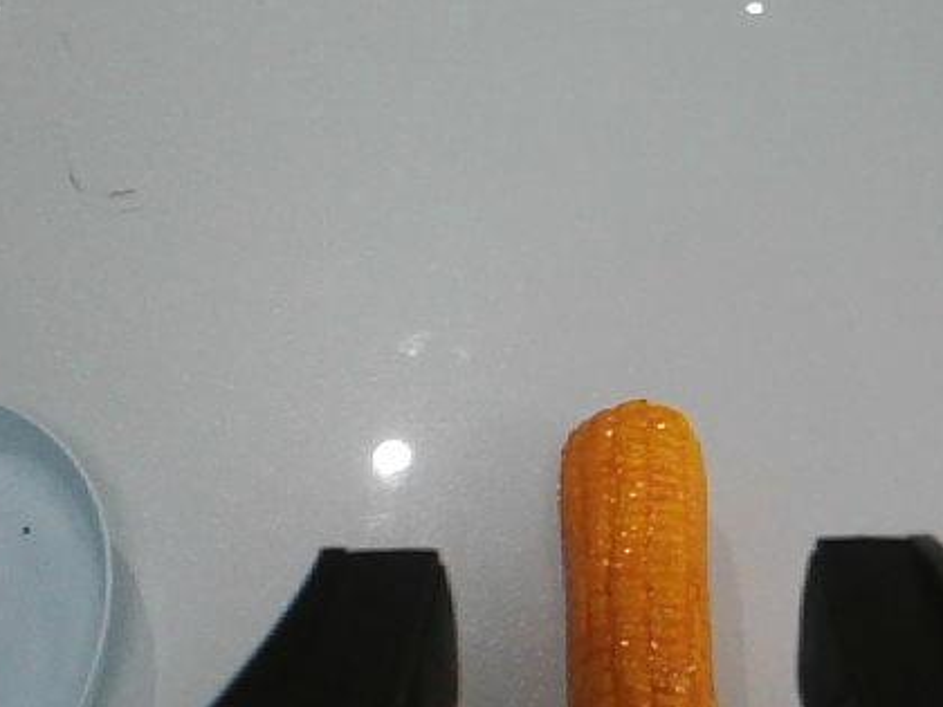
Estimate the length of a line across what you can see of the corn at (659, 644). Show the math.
Actual span ≈ 3.8 cm
Edge pixels: (569, 648), (711, 642)
Span in pixels = √((711 - 569)² + (648 - 642)²) = 142 px
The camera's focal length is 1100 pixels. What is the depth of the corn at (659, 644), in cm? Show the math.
Depth = focal length · actual span / span in pixels = 1100 · 3.8 / 142 = 29.4 cm
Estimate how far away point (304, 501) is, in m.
0.36
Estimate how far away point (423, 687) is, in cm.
9.8
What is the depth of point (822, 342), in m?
0.40
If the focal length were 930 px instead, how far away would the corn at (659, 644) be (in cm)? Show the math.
Depth = focal length · actual span / span in pixels = 930 · 3.8 / 142 = 24.9 cm
